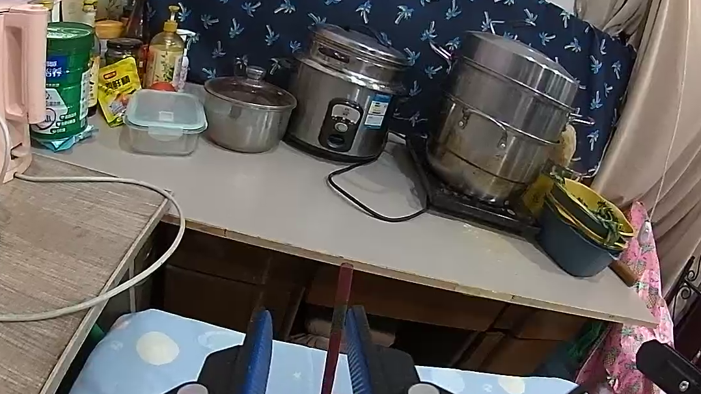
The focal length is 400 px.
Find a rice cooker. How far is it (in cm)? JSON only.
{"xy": [344, 86], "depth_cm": 75.6}
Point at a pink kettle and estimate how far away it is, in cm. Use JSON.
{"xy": [4, 39], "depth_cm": 35.1}
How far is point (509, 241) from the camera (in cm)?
77.0
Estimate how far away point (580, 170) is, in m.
0.960
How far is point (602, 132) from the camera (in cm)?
92.1
